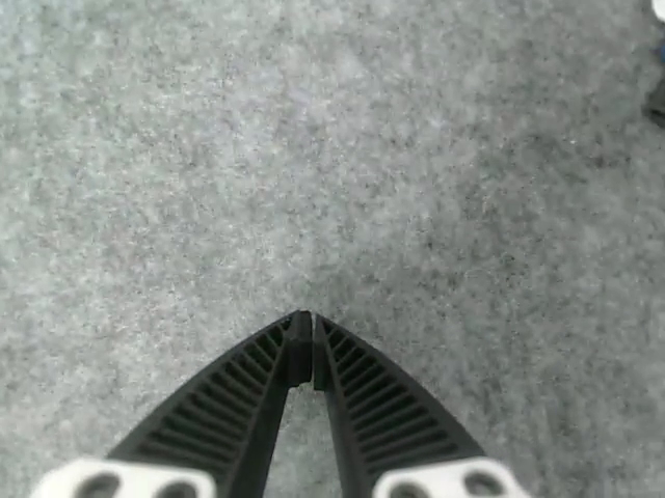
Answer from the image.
Query: What is the depth value of the spot at (324,288)? A rough figure will do. Don't use digits.
Result: Fourteen centimetres.
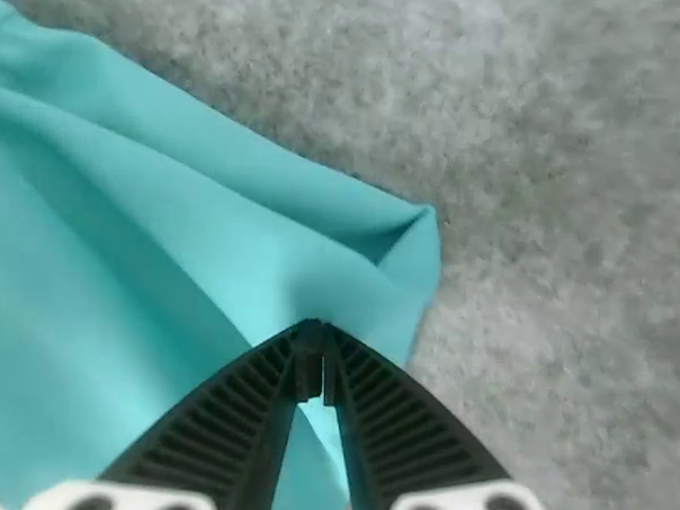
Query: What is the depth value of the spot at (642,282)? A rough figure will do. Don't use digits.
Result: Fifteen centimetres.
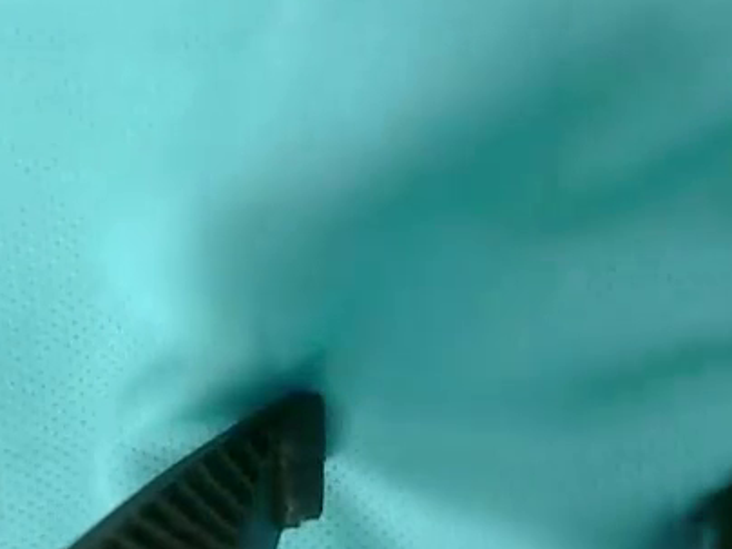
Query: What is the depth value of the spot at (321,46)? A rough figure will do. Don't use digits.
Result: Eleven centimetres.
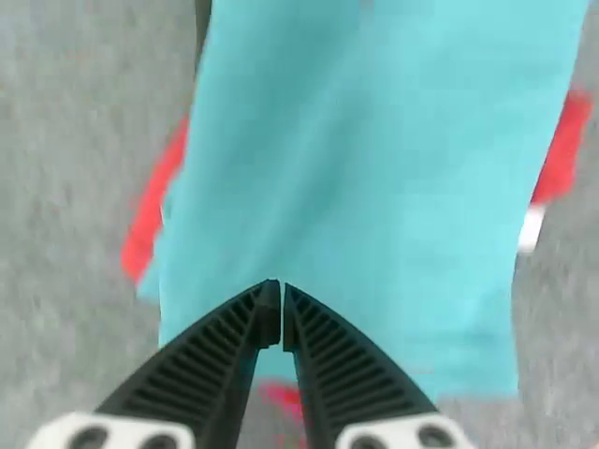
Query: What is the depth value of the spot at (216,336)? A rough figure will do. Don't use digits.
Result: Ten centimetres.
